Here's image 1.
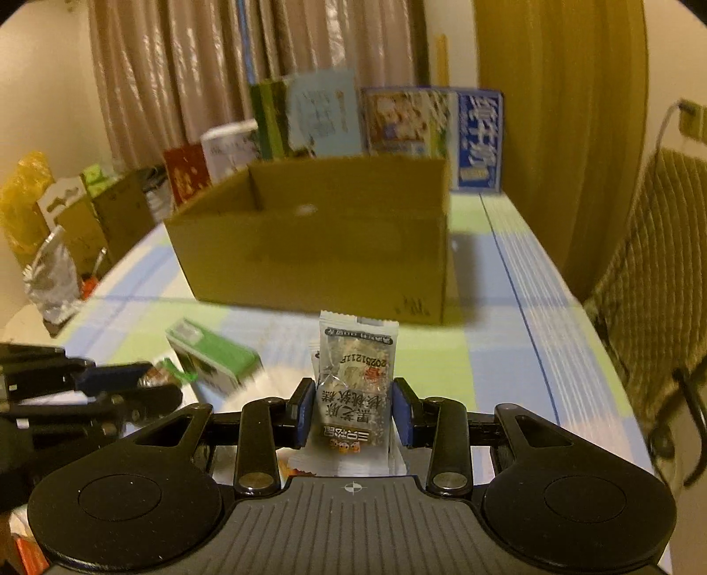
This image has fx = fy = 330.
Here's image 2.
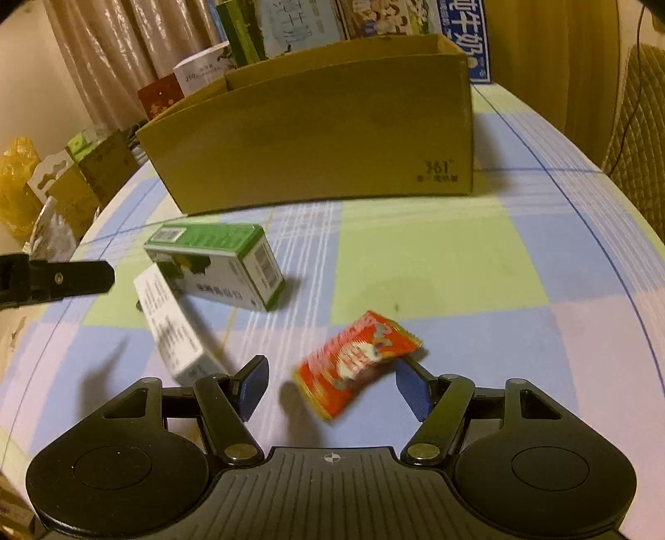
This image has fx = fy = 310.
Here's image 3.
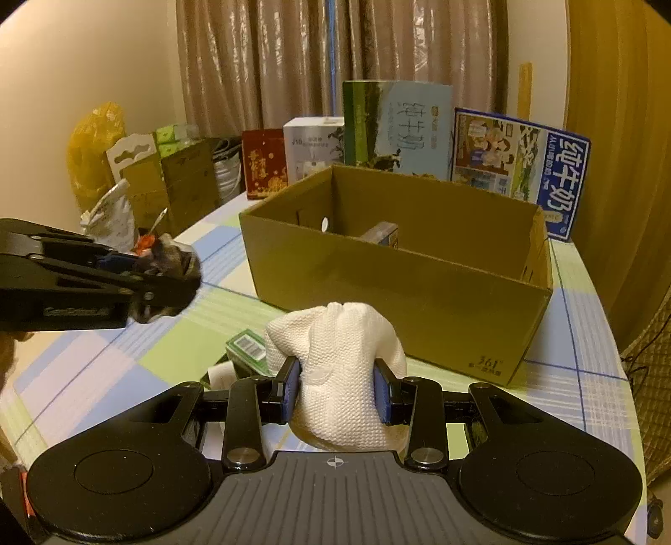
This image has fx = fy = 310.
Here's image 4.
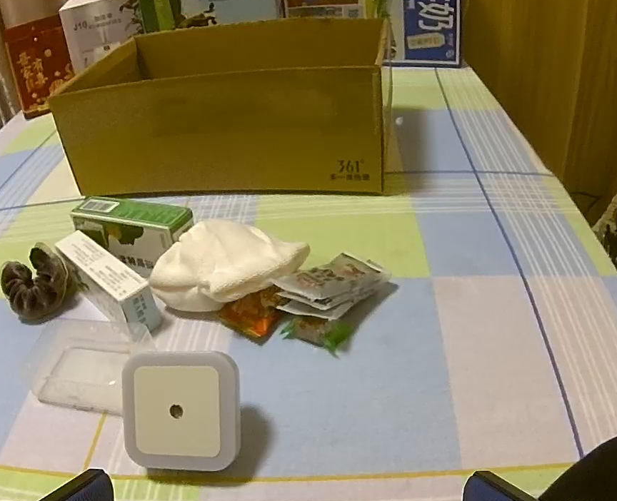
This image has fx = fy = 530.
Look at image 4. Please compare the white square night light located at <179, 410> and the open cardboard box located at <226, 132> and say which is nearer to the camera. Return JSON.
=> {"value": "white square night light"}
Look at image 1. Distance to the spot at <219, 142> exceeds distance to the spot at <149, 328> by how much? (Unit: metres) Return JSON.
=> {"value_m": 0.191}
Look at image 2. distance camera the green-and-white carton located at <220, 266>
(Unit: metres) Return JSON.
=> {"value_m": 0.201}
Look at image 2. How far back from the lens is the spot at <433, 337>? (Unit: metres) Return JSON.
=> {"value_m": 0.179}
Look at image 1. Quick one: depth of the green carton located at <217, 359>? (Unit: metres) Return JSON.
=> {"value_m": 0.271}
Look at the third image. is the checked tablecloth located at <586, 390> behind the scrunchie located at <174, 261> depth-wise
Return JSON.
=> {"value": true}
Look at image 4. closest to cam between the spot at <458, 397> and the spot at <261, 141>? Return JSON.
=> {"value": "spot at <458, 397>"}
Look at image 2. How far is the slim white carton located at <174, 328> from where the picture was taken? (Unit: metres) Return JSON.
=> {"value_m": 0.177}
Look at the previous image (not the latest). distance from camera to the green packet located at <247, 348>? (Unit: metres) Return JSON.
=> {"value_m": 0.284}
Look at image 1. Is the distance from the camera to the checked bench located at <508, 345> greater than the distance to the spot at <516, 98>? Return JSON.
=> {"value": false}
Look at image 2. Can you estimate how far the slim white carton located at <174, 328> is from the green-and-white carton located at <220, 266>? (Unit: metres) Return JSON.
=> {"value_m": 0.052}
